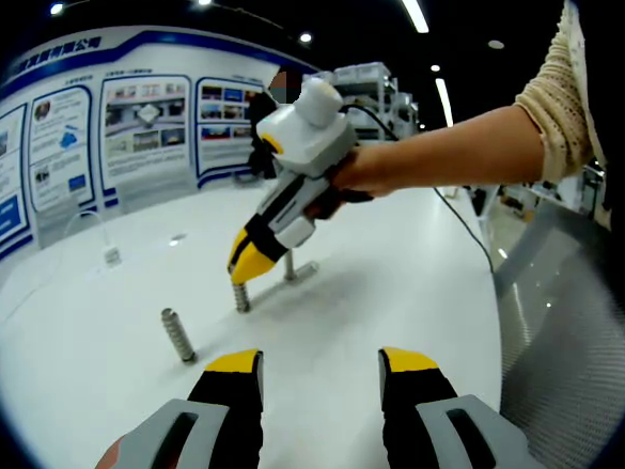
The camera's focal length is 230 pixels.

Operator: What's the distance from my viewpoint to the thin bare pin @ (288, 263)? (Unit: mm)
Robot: 295
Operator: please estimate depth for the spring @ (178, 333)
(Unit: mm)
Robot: 149
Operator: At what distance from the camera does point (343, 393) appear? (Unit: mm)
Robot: 140
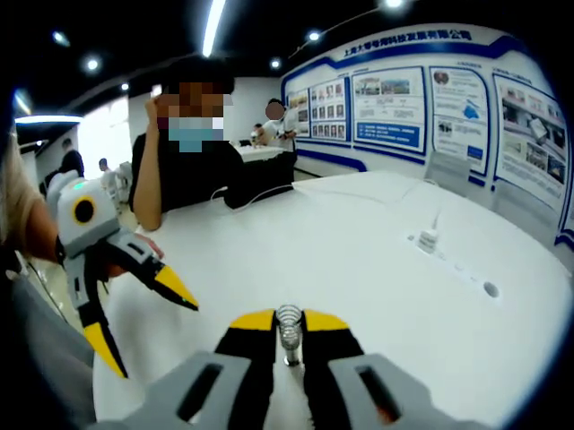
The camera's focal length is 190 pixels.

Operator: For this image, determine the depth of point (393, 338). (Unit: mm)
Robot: 157
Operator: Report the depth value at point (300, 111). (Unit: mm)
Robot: 3511
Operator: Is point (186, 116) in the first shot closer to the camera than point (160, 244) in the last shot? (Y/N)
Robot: N
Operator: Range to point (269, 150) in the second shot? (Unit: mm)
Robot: 2032
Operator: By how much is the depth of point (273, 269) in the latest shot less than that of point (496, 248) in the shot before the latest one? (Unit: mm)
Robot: 1660
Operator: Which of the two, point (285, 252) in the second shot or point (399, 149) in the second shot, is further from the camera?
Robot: point (399, 149) in the second shot
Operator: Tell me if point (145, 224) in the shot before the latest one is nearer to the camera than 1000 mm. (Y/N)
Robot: Y
